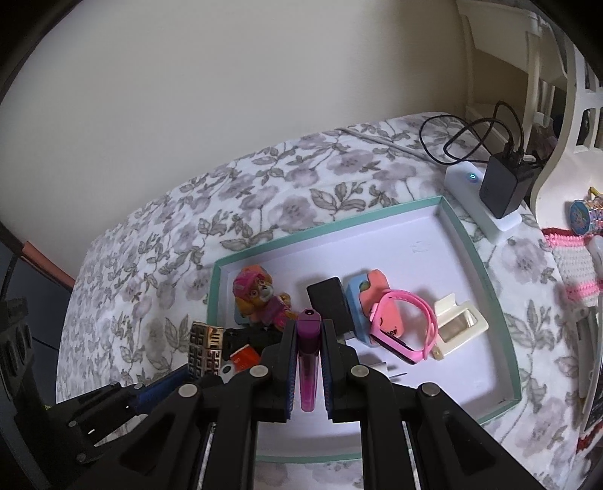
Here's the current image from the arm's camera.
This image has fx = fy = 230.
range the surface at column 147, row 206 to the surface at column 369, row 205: 60 cm
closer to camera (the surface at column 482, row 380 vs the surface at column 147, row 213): The surface at column 482, row 380
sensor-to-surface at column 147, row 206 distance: 53 cm
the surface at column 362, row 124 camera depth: 38 cm
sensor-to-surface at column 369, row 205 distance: 28 cm
